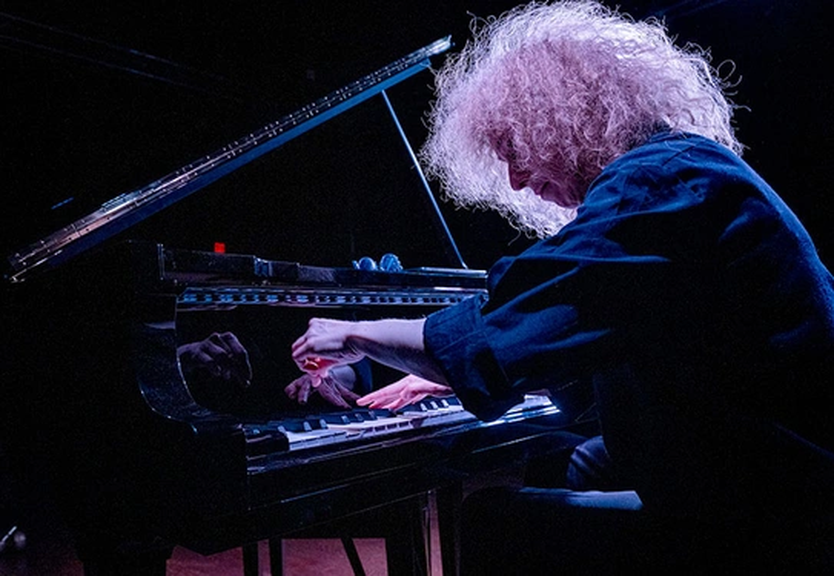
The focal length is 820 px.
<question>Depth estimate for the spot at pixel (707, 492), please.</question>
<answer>Approximately 1641 millimeters.</answer>
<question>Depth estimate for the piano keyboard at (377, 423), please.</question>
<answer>Approximately 1985 millimeters.</answer>
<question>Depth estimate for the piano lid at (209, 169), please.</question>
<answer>Approximately 2312 millimeters.</answer>
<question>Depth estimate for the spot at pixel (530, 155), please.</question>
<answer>Approximately 1927 millimeters.</answer>
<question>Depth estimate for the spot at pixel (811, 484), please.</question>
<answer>Approximately 1594 millimeters.</answer>
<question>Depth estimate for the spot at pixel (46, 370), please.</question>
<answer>Approximately 1779 millimeters.</answer>
